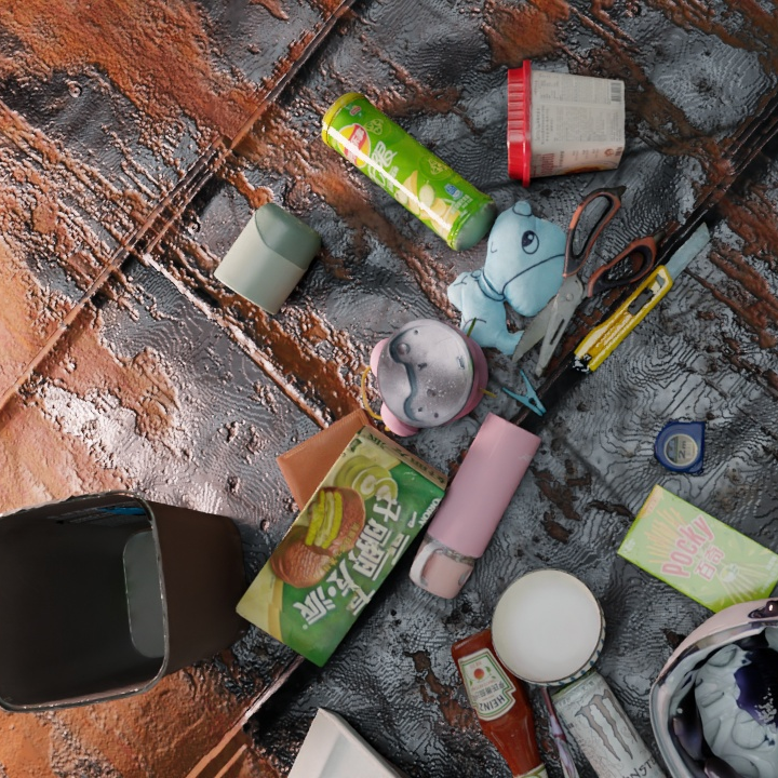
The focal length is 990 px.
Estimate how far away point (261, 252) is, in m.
1.102
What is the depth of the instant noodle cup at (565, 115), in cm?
107.7
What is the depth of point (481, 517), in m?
1.019
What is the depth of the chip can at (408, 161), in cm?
111.9
